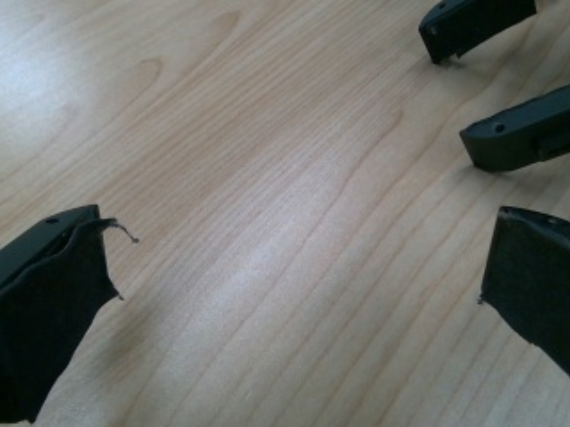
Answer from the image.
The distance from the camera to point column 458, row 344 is 11 centimeters.
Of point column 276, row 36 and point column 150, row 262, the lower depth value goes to point column 150, row 262.
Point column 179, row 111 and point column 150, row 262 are 6 centimeters apart.
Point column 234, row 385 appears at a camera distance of 10 centimeters.
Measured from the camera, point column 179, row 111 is 15 centimeters away.
